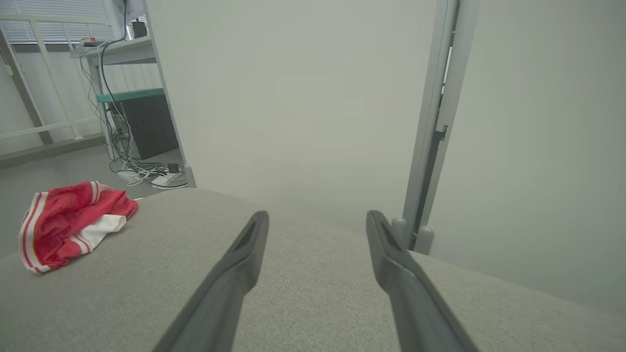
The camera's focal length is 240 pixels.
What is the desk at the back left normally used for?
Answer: Working at or putting things on
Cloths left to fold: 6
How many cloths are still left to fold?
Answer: 6 cloths
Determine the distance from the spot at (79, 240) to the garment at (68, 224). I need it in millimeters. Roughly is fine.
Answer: 31
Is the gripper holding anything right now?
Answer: No, the gripper is open and there is nothing between its fingers.
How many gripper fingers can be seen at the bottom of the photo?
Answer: There are two gripper fingers.
